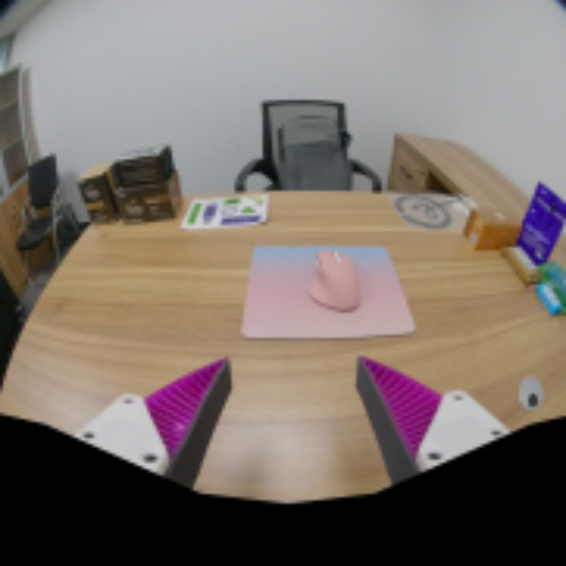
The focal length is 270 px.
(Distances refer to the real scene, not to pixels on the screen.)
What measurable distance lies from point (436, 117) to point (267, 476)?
6.736 ft

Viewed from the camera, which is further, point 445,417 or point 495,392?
point 495,392

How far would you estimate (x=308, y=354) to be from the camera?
1.197 feet

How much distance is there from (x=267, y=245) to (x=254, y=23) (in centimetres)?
154.6

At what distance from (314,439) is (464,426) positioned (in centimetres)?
24.9

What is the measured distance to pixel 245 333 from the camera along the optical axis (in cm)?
39.0

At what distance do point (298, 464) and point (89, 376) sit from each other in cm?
32.4

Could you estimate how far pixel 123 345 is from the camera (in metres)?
0.370

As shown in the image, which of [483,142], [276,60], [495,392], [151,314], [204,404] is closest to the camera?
[204,404]

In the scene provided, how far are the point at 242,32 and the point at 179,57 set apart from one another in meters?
0.436

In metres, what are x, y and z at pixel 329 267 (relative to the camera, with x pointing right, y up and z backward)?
(0.073, 0.024, -0.424)

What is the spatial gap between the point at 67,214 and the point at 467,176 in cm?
281.1

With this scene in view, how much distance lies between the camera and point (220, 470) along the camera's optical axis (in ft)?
0.823

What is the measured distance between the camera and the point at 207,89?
1.367 meters

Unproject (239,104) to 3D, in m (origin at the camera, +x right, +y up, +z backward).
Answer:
(-0.286, 1.118, -1.453)

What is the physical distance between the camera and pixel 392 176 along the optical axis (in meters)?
1.372

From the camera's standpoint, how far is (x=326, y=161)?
3.795ft

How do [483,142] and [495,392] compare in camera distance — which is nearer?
[495,392]

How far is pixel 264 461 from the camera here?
0.859ft

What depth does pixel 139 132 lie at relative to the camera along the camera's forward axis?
154.7 centimetres

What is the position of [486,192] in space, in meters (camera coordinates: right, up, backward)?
(0.741, 0.309, -0.747)

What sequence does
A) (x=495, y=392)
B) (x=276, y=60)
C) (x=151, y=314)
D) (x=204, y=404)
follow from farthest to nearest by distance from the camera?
(x=276, y=60)
(x=151, y=314)
(x=495, y=392)
(x=204, y=404)

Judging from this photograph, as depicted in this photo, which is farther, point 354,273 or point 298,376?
point 354,273
